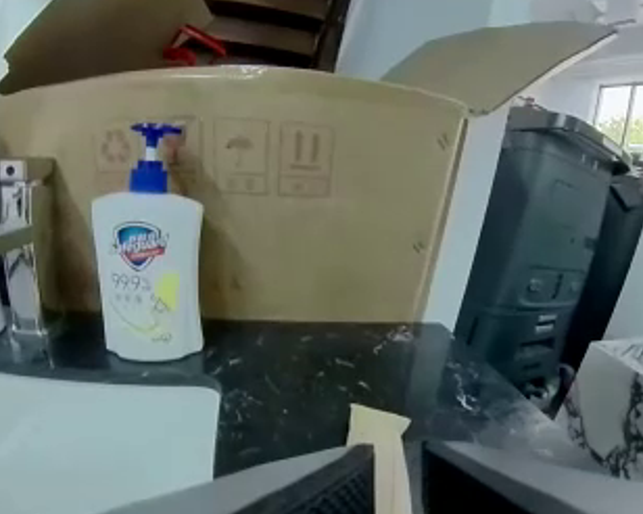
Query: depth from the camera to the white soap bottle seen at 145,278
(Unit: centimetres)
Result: Along the camera's viewing axis, the white soap bottle seen at 145,278 is 25.1 centimetres out.
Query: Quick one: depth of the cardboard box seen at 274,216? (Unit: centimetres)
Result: From the viewpoint of this photo, the cardboard box seen at 274,216 is 32.4 centimetres away.
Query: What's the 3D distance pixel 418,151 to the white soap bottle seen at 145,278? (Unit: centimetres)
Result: The real-world distance between pixel 418,151 and the white soap bottle seen at 145,278 is approximately 27.8 centimetres.
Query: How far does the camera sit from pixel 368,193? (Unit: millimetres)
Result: From the viewpoint of this photo, pixel 368,193 is 324 millimetres away.
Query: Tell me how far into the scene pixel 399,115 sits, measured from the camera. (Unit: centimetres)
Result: The depth of pixel 399,115 is 29.3 centimetres.
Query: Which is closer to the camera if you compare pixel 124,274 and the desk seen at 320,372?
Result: Of the two, pixel 124,274 and the desk seen at 320,372, the one nearest the camera is pixel 124,274.
